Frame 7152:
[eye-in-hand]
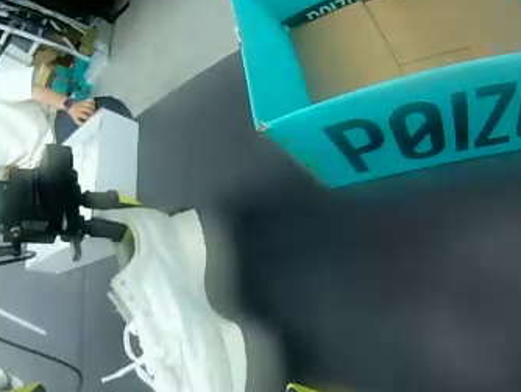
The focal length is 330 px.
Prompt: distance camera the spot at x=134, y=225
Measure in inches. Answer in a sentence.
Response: From the look of it, the spot at x=134, y=225 is 13.8 inches from the camera.

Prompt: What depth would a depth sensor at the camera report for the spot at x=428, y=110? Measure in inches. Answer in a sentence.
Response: The scene depth at the spot at x=428, y=110 is 9.7 inches.

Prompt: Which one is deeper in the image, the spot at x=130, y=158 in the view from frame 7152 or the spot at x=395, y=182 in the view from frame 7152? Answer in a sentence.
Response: Of the spot at x=395, y=182 in the view from frame 7152 and the spot at x=130, y=158 in the view from frame 7152, the one with the larger depth is the spot at x=130, y=158 in the view from frame 7152.

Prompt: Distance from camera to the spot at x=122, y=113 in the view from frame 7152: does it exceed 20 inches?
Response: Yes

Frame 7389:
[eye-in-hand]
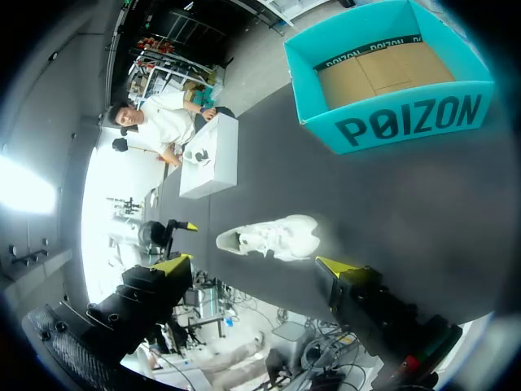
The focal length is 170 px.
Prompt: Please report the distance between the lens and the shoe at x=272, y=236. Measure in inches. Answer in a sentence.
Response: From where the picture was taken, the shoe at x=272, y=236 is about 14.7 inches away.

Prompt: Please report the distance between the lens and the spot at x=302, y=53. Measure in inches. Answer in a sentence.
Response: From the look of it, the spot at x=302, y=53 is 13.4 inches from the camera.

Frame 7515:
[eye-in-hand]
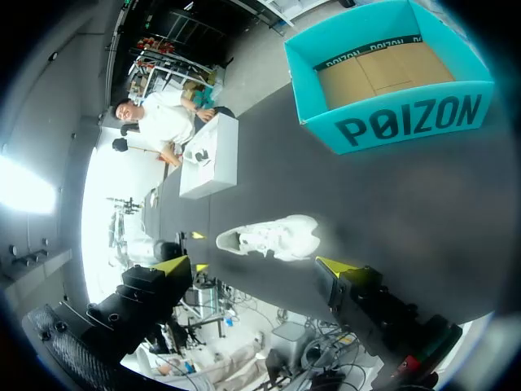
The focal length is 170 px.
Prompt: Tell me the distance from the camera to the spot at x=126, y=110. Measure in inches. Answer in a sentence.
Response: In camera coordinates, the spot at x=126, y=110 has a depth of 37.3 inches.

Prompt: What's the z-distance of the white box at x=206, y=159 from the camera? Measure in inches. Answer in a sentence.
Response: From where the picture was taken, the white box at x=206, y=159 is about 31.8 inches away.

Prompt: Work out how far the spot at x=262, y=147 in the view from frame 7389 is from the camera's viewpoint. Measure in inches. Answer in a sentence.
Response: The distance between the lens and the spot at x=262, y=147 in the view from frame 7389 is 21.6 inches.

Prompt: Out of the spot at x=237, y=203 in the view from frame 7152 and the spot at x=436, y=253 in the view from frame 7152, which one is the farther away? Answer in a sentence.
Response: For the spot at x=237, y=203 in the view from frame 7152 versus the spot at x=436, y=253 in the view from frame 7152, the deeper object is the spot at x=237, y=203 in the view from frame 7152.

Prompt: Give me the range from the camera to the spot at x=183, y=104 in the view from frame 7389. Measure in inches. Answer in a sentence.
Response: The spot at x=183, y=104 in the view from frame 7389 appears at a camera distance of 45.4 inches.

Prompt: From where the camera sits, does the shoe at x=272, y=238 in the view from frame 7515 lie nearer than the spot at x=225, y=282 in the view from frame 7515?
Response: Yes

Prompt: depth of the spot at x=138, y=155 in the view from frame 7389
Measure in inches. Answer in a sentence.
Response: The spot at x=138, y=155 in the view from frame 7389 has a depth from the camera of 162.3 inches.

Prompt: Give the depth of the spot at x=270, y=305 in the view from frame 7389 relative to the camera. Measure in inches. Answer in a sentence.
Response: The distance between the camera and the spot at x=270, y=305 in the view from frame 7389 comes out to 54.0 inches.

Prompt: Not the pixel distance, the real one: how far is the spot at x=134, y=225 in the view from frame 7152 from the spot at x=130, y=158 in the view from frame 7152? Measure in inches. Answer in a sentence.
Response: distance from the spot at x=134, y=225 in the view from frame 7152 to the spot at x=130, y=158 in the view from frame 7152 is roughly 13.5 inches

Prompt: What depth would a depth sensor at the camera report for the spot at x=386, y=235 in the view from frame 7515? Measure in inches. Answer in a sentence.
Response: The camera sees the spot at x=386, y=235 in the view from frame 7515 at a depth of 10.1 inches.

